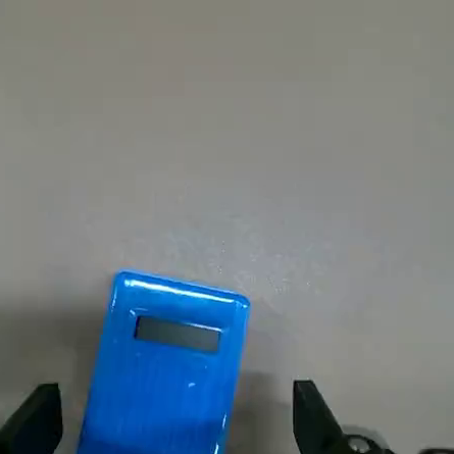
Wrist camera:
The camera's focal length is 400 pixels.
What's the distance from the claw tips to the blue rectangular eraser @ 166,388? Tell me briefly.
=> Close to 0.6 in.
